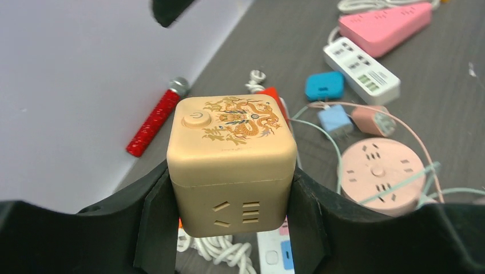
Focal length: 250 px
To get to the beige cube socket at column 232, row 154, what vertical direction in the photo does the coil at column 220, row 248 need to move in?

up

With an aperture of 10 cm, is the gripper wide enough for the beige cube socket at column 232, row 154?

yes

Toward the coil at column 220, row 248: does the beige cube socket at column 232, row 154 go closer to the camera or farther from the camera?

farther

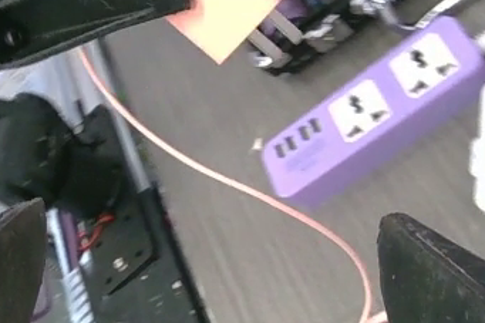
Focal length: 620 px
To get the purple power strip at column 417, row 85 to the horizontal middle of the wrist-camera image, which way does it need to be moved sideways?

left

